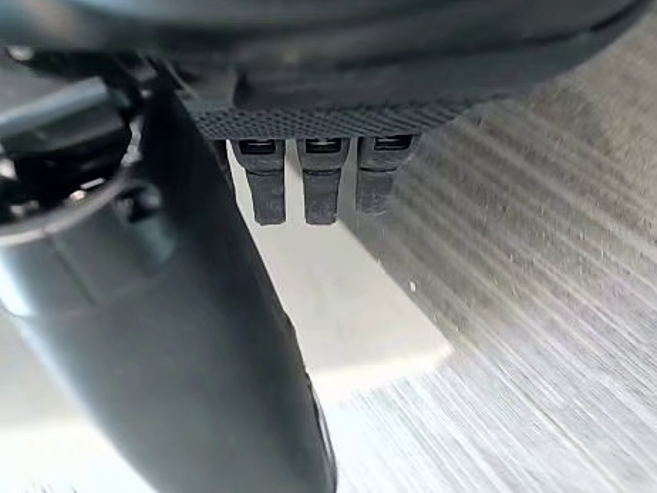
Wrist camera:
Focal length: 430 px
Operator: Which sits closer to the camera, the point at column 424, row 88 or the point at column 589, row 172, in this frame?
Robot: the point at column 424, row 88
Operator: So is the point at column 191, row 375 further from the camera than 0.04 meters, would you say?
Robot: yes
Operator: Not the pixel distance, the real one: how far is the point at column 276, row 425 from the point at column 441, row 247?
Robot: roughly 0.645 meters
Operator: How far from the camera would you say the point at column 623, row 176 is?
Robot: roughly 0.546 meters
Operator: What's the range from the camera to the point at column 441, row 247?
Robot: roughly 0.687 meters
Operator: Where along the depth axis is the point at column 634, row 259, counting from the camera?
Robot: roughly 0.535 meters
